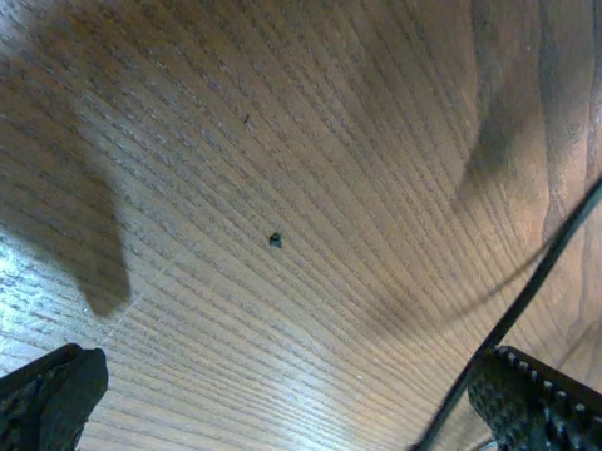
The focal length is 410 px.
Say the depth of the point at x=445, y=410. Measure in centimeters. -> I'd estimate 22.6 cm.
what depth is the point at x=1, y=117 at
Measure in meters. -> That's 0.069 m.
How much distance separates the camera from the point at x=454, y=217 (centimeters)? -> Its depth is about 13.1 cm.
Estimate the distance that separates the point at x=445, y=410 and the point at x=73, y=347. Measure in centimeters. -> It's about 20.3 cm.
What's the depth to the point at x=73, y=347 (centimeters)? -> Estimated at 8.9 cm.
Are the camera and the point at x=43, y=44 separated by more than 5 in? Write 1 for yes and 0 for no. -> 0
